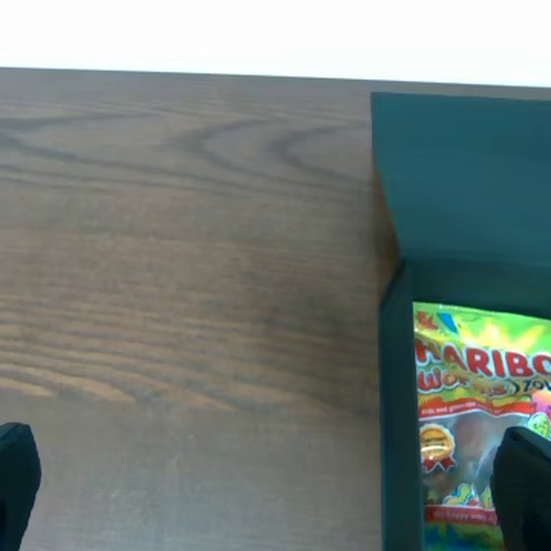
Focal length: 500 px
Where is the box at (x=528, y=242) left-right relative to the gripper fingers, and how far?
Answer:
7 inches to the right.
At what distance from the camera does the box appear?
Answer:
Around 13 inches.
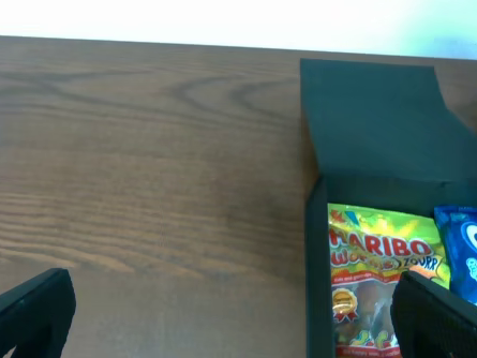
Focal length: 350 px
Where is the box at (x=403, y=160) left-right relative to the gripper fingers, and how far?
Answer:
7 inches to the right.
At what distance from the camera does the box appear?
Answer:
Around 14 inches.
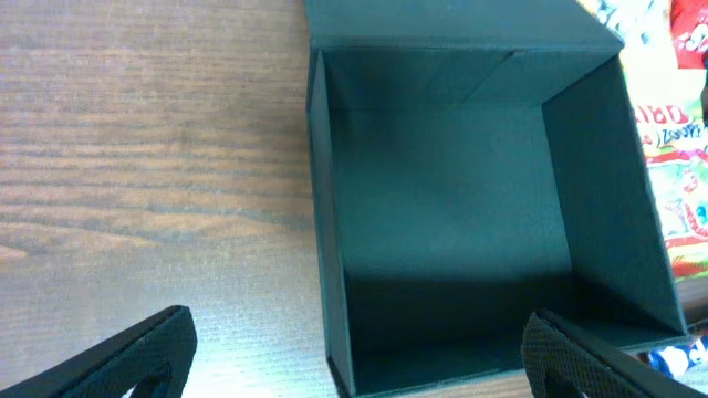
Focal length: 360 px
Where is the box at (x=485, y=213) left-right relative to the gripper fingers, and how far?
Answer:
4 inches to the right.
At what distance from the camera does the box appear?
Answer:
Around 11 inches.
